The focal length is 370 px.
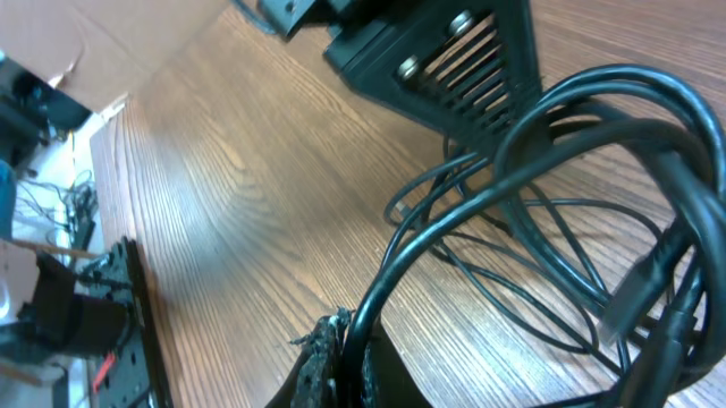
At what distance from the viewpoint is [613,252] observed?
27.7 centimetres

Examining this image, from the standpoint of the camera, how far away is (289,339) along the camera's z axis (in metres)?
0.365

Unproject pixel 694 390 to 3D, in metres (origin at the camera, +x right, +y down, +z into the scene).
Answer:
(0.207, 0.116, 0.226)

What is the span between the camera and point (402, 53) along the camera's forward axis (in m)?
0.121

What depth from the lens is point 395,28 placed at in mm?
116

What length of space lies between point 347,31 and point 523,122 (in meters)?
0.069

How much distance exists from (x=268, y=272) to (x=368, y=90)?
327mm

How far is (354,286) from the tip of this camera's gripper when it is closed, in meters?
0.269

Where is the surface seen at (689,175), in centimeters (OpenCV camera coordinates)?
(8.5, -0.7, 9.4)

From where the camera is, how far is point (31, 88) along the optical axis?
283.3 cm

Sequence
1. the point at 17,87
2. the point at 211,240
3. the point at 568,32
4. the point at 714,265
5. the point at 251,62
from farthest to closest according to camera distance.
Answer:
the point at 17,87, the point at 251,62, the point at 211,240, the point at 568,32, the point at 714,265

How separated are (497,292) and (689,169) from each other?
223 millimetres

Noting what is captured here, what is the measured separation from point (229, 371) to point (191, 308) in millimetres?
105

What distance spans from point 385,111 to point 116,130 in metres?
0.629

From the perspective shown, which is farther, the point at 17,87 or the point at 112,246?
the point at 17,87

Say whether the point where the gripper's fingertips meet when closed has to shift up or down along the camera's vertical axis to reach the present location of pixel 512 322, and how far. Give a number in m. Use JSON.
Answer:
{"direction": "down", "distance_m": 0.059}

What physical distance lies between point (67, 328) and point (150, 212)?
9.30 inches

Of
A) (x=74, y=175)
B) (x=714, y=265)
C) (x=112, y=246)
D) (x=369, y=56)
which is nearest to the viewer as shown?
(x=714, y=265)

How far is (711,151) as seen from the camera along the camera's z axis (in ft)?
0.309

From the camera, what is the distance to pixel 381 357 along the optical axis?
0.070 meters

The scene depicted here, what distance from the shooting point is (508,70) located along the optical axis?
122 millimetres

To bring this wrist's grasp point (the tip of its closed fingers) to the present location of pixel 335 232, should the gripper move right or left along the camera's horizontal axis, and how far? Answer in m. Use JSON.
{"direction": "left", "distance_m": 0.027}

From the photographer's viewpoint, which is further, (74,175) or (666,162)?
(74,175)

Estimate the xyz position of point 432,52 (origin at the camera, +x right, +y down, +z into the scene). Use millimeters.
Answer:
(24, -49, 121)

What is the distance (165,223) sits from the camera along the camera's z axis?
21.29 inches

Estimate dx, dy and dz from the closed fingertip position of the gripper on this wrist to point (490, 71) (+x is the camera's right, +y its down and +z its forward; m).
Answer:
(0.044, -0.079, 0.029)
